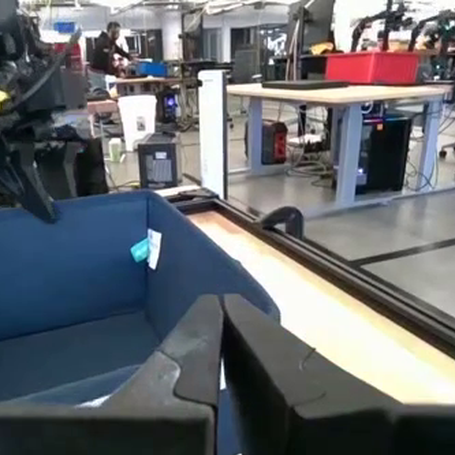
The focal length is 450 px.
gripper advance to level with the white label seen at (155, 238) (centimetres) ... 32.2
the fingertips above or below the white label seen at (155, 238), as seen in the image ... below
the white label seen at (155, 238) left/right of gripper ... left
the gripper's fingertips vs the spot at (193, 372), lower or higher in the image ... higher
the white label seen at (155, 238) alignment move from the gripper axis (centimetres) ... 3.0 left, then 9.3 down
